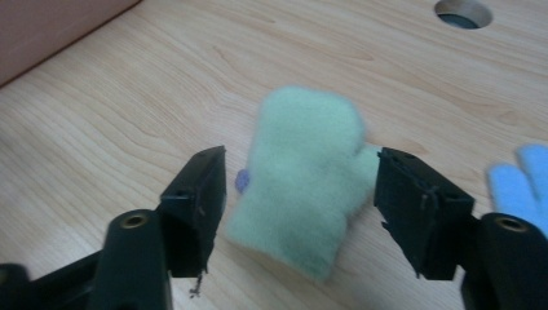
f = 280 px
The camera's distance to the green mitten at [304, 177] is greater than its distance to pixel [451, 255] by 8.8 centimetres.
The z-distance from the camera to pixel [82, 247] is 16.2 centimetres.
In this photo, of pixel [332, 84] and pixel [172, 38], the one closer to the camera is pixel [332, 84].
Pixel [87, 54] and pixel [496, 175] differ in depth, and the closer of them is pixel [496, 175].
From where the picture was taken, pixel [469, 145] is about 18.6 centimetres away.
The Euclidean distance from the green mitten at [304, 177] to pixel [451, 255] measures 9.4 centimetres.
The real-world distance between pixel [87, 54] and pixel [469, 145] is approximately 31.7 centimetres.
